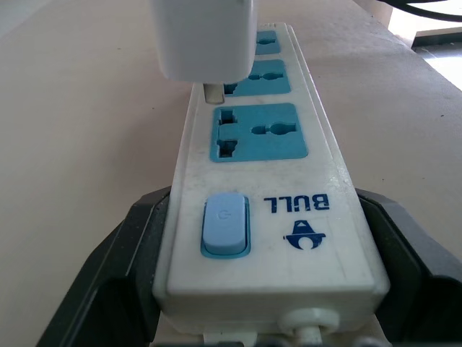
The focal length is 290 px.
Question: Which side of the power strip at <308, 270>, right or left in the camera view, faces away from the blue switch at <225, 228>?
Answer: right

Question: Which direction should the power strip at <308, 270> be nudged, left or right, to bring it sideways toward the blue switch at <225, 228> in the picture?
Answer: left

